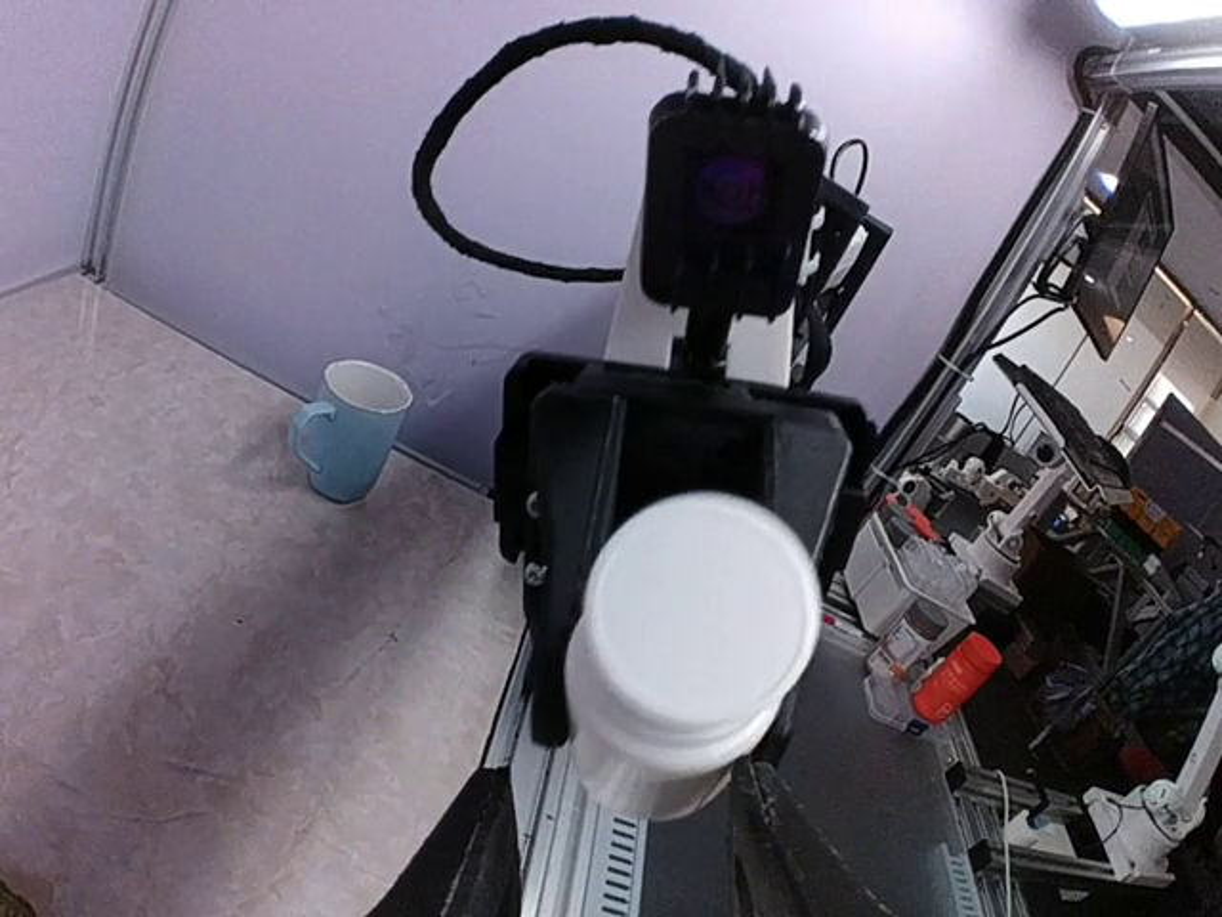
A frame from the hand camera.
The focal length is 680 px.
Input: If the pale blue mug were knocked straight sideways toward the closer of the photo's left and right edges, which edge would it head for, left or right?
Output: left
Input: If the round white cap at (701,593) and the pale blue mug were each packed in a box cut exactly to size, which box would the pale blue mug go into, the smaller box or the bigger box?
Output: the bigger box
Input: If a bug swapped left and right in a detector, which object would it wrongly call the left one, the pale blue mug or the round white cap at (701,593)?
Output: the round white cap
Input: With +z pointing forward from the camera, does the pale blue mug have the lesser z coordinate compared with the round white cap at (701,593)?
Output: no
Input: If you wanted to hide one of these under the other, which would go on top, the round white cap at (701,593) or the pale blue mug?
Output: the pale blue mug
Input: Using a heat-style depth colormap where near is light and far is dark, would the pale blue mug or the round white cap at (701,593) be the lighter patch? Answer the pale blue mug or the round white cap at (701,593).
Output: the round white cap
